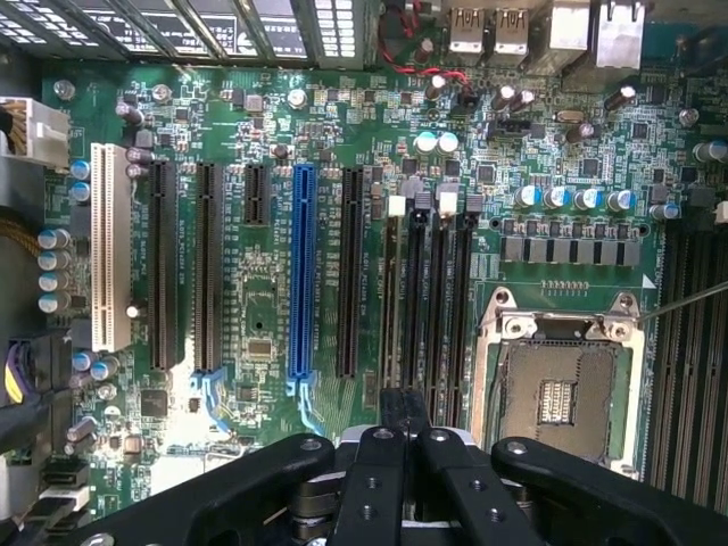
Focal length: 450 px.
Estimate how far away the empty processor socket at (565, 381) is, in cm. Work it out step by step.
Physical size: about 7.7 cm
Edges: (473, 376), (640, 386)
Size in pixels = sqrt((640 - 473)^2 + (386 - 376)^2) = 167 px
Distance from the camera = focal length * physical size / size in pixels = 450 * 7.7 / 167 = 20.7 cm
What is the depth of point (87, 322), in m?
0.191
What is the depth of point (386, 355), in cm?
19.7
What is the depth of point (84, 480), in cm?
20.1
